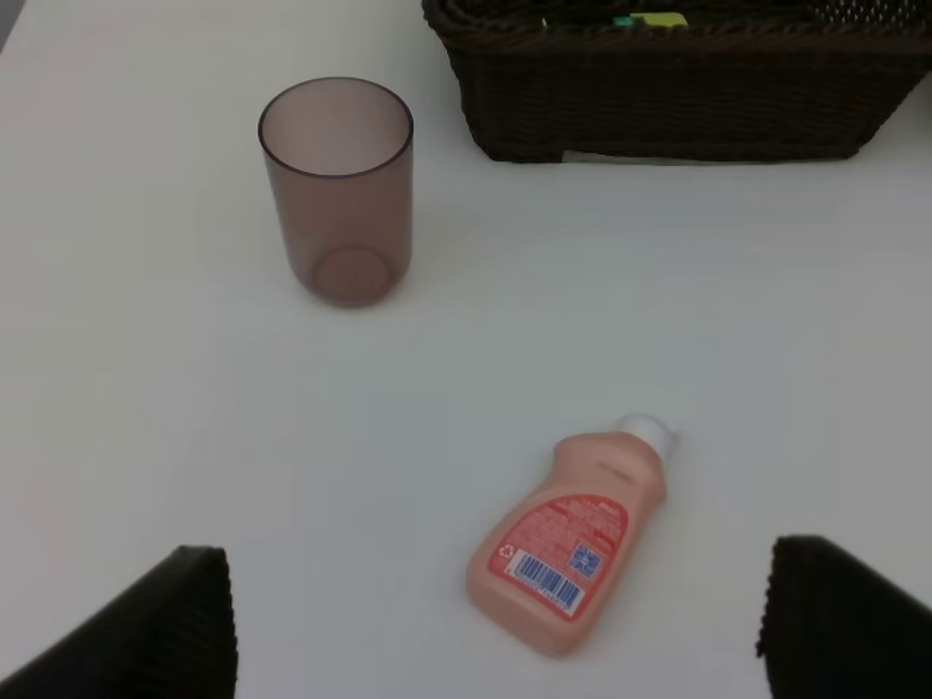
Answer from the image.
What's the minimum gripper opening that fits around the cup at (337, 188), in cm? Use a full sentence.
Measured across, the cup at (337, 188) comes to 6.3 cm.

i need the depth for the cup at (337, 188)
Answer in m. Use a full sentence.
Measured from the camera, the cup at (337, 188) is 0.383 m away.

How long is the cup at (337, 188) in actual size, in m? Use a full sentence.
The longest measurement of the cup at (337, 188) is around 0.112 m.

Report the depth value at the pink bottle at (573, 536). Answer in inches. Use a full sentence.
In this image, the depth of the pink bottle at (573, 536) is roughly 14.3 in.

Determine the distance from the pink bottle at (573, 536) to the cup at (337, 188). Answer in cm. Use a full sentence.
The 3D distance between the pink bottle at (573, 536) and the cup at (337, 188) comes to 17.9 cm.

